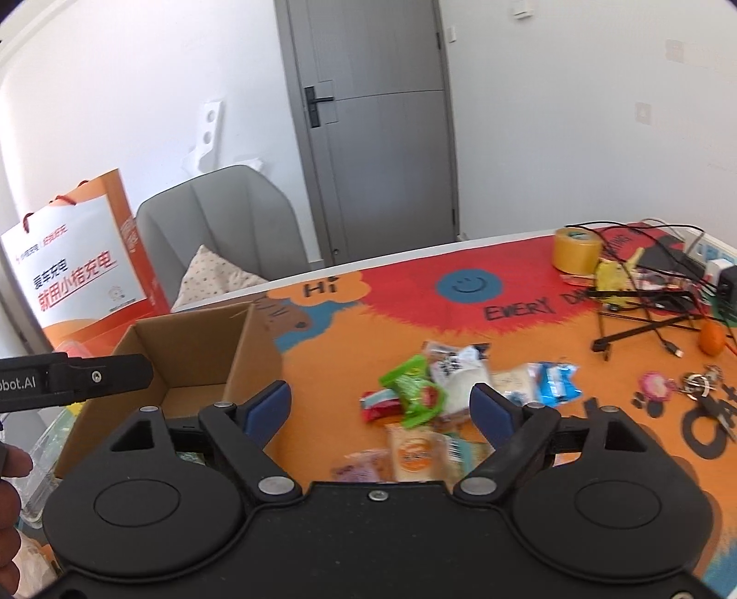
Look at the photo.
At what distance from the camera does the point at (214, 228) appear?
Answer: 885 millimeters
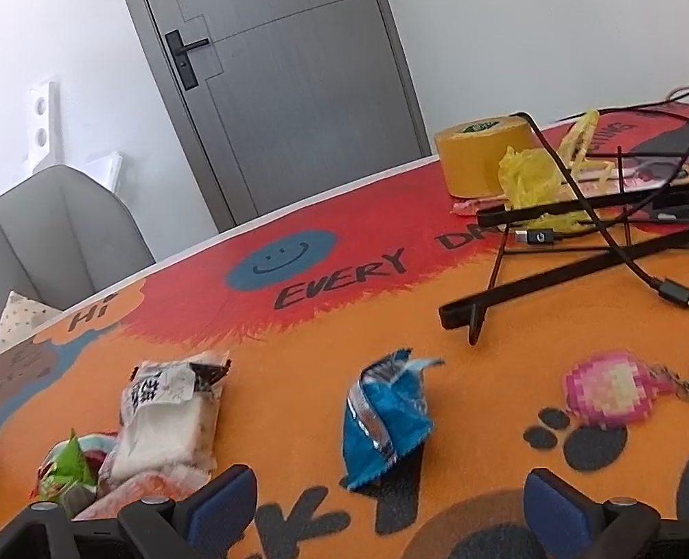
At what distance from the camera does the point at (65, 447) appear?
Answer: 224 millimeters
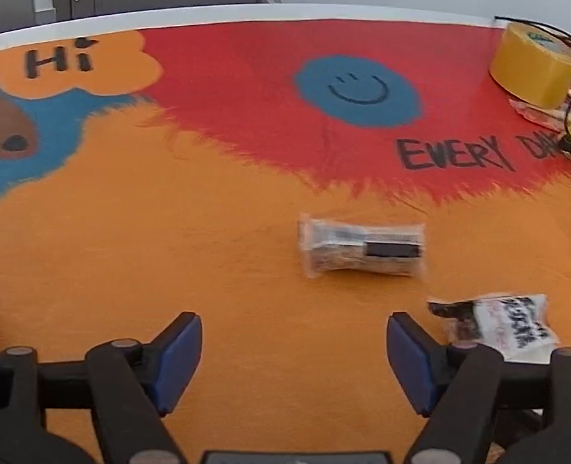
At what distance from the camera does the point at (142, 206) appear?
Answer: 236 millimeters
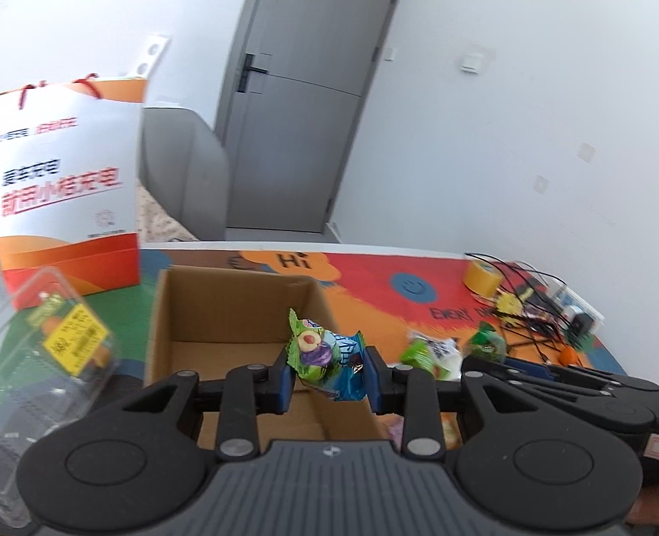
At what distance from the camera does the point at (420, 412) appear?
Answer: 73 millimeters
